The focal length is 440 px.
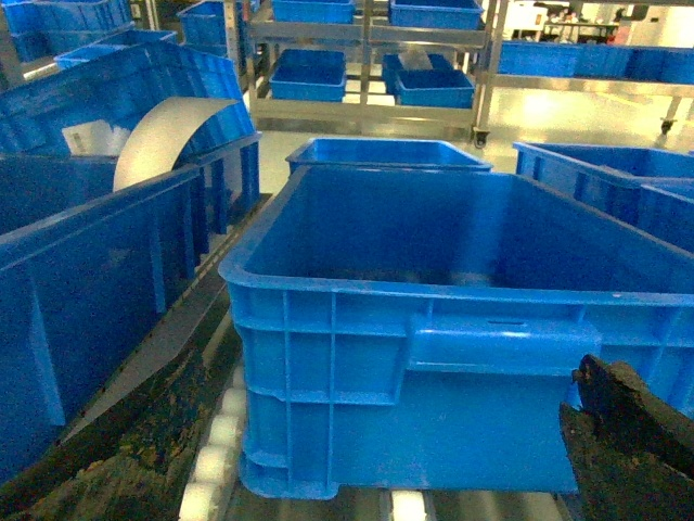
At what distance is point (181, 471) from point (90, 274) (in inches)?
13.55

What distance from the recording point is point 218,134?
75.7 cm

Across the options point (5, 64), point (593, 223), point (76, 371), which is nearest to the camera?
point (76, 371)

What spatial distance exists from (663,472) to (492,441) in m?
0.233

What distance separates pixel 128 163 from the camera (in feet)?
1.854

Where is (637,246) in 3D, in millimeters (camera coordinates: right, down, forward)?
(227, -19, 356)

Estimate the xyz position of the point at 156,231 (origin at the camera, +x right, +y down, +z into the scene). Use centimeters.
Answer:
(-22.5, -4.3, 48.7)

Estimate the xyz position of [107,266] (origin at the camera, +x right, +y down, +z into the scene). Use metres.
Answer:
(-0.229, -0.003, 0.398)

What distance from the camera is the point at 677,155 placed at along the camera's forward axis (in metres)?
0.961

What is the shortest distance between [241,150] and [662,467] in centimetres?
93.7

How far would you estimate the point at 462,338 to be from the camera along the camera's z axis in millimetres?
232

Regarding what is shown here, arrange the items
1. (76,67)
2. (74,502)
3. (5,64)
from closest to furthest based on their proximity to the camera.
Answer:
(74,502)
(76,67)
(5,64)

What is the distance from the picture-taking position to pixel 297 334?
24.8cm

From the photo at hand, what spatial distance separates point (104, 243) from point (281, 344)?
235 mm

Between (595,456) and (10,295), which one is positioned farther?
(10,295)

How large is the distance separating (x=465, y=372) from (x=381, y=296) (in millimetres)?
74

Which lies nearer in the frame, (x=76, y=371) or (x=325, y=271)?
(x=76, y=371)

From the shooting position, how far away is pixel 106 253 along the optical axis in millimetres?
393

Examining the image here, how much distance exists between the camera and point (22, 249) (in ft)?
0.914

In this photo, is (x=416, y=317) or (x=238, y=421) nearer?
(x=416, y=317)

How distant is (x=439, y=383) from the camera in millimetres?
263

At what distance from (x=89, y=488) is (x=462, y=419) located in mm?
246

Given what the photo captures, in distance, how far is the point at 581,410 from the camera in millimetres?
96
